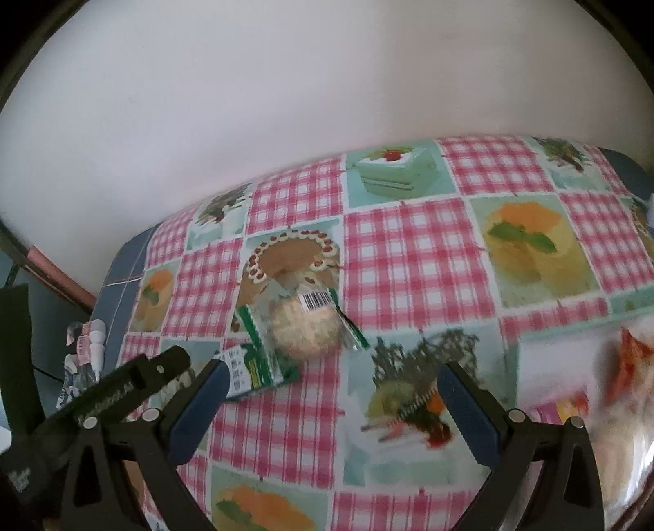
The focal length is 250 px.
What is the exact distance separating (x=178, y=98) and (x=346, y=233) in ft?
1.086

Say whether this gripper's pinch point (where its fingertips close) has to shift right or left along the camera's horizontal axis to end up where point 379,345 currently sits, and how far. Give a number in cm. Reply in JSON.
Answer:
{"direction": "right", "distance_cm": 3.5}

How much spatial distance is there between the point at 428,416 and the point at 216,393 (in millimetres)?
133

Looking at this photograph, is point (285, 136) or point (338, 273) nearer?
point (338, 273)

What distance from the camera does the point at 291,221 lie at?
0.271m

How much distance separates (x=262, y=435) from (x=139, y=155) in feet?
1.624

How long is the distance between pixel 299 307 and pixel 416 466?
14.4 cm

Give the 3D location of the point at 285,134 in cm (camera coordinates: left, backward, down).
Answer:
(6.4, -29.9, -21.2)

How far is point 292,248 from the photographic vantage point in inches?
10.05

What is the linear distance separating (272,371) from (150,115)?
0.432 meters

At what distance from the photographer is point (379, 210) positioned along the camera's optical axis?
238 millimetres

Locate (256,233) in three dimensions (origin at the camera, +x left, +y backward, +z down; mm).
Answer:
(89, -283, -64)

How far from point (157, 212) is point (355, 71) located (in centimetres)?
47.4

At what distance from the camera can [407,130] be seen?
272 millimetres

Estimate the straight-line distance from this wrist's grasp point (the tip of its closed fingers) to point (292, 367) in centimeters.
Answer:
5.8

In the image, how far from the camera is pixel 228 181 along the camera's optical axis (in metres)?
0.371

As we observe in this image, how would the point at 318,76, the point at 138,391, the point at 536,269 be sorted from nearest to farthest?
1. the point at 138,391
2. the point at 536,269
3. the point at 318,76

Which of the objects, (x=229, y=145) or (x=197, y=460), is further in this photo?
(x=229, y=145)

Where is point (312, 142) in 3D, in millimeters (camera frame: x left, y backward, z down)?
(26, -307, -201)

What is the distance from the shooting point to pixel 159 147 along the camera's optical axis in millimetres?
309

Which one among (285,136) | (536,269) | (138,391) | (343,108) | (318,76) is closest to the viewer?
(138,391)

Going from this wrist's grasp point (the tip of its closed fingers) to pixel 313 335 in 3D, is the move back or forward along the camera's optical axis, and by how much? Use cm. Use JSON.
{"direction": "forward", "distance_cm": 4.6}

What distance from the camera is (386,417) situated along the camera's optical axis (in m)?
0.155

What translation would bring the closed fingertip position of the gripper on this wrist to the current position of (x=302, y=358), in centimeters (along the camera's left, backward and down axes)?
(2.1, -3.9, 1.2)

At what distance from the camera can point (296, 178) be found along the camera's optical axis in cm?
29.2

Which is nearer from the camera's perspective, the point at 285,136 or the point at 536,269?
the point at 536,269

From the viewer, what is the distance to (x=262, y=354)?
175 mm
